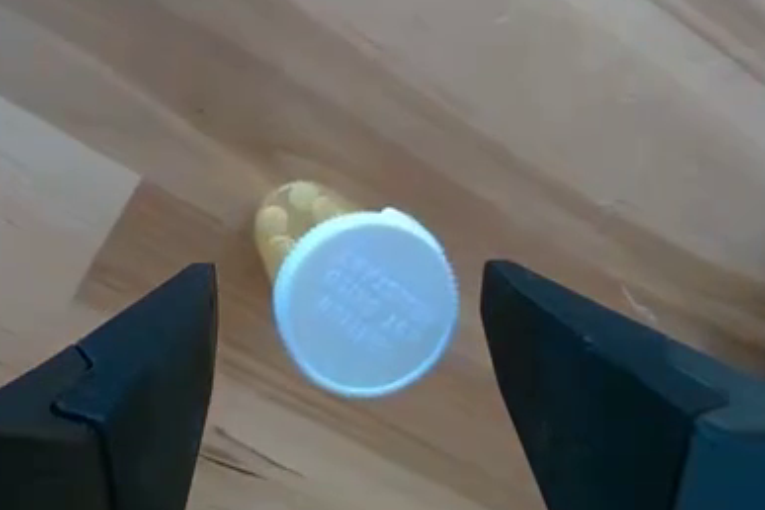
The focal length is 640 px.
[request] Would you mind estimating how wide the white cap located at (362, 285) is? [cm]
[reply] 3
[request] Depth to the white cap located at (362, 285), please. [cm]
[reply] 9
